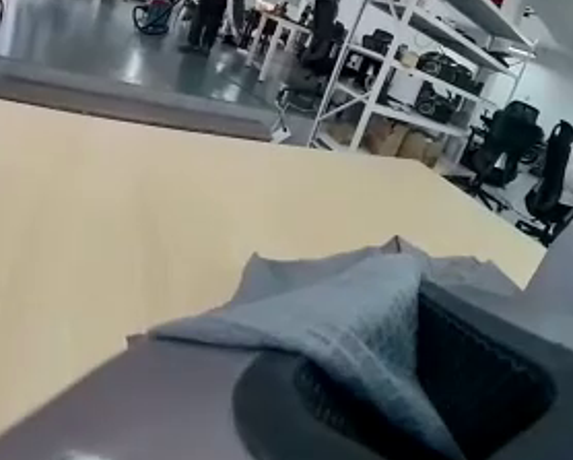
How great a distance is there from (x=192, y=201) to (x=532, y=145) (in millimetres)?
3020

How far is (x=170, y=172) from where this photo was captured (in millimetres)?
446

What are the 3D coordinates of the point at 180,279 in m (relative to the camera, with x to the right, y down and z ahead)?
(-0.097, 0.046, 0.308)

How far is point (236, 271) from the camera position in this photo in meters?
0.334

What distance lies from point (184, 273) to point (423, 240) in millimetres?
345

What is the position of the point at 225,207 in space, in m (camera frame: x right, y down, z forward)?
(-0.077, -0.027, 0.418)

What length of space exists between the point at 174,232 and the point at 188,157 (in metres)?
0.177

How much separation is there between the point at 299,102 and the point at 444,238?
281.5cm

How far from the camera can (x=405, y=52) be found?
1818 mm

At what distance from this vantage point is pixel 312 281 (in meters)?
0.335

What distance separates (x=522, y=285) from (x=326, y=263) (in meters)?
0.319

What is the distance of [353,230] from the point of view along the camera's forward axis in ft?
1.483

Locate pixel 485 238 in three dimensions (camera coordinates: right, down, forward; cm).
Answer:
(36.7, 3.5, 52.2)

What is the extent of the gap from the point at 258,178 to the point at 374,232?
196 mm

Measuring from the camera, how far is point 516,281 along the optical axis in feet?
1.356

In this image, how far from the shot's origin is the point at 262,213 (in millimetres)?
430

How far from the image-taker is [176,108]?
2259mm

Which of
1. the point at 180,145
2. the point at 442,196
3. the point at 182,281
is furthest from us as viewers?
the point at 442,196

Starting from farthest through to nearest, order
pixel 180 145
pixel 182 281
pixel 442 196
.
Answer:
pixel 442 196, pixel 180 145, pixel 182 281

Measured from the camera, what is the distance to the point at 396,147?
2.465 m

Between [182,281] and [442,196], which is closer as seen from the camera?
[182,281]

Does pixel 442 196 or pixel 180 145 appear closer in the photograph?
pixel 180 145
